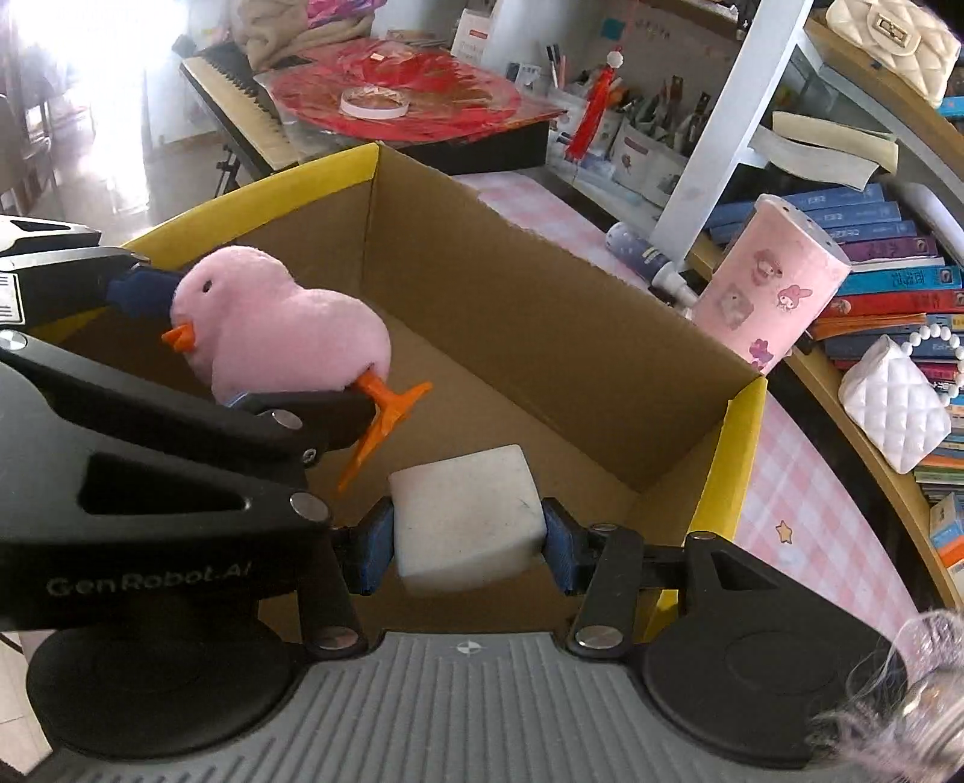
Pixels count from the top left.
> Is the white foam block at (470, 523) narrow enough for the jaws at an opening of 2 cm?
no
> Hey, how would you shift the cardboard box at (540, 352) so it ends up where the white foam block at (470, 523) is? Use the camera's left/right, up/down and forward/back.
left: 3.8 cm, down: 6.1 cm and back: 11.0 cm
